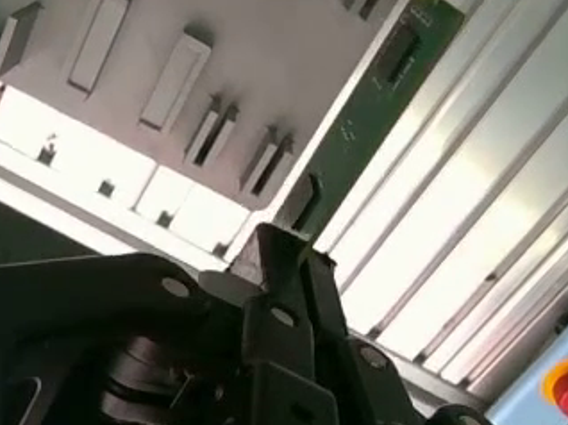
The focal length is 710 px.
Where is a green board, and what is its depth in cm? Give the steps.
Location: (422, 34)
Edges: (296, 228), (443, 1)
Apparent size = sqrt((443 - 296)**2 + (228 - 1)**2) = 270 px
Actual size ~ 5.8 cm
Distance = focal length * actual size / apparent size = 710 * 5.8 / 270 = 15.3 cm
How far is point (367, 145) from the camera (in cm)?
16.1
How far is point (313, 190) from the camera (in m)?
0.164
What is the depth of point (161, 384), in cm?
11.2
